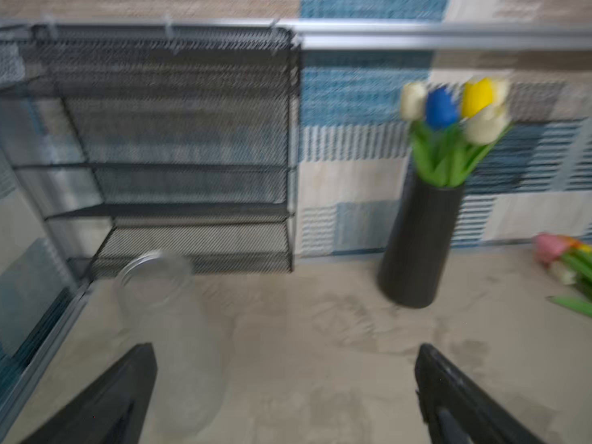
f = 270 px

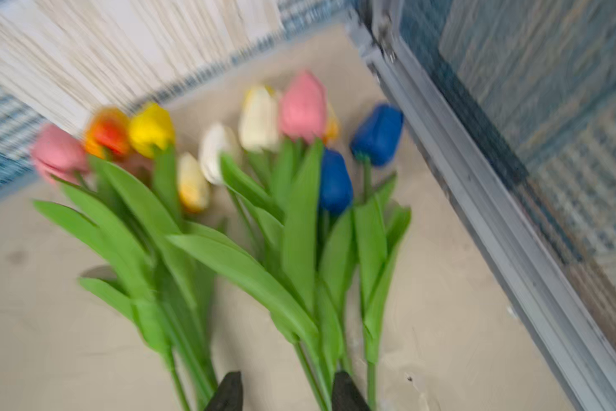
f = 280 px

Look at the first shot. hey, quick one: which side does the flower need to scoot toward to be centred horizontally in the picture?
left
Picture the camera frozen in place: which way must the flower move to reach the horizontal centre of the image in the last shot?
right
